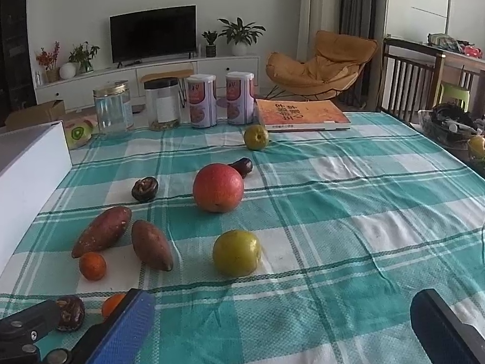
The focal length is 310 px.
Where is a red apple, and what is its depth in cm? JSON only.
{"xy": [216, 183], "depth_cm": 36.8}
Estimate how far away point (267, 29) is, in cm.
267.9
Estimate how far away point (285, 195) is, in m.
0.45
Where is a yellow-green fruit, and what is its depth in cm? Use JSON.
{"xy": [236, 250], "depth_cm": 29.1}
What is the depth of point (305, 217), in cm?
40.3
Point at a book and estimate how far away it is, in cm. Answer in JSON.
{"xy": [277, 113], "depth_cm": 68.2}
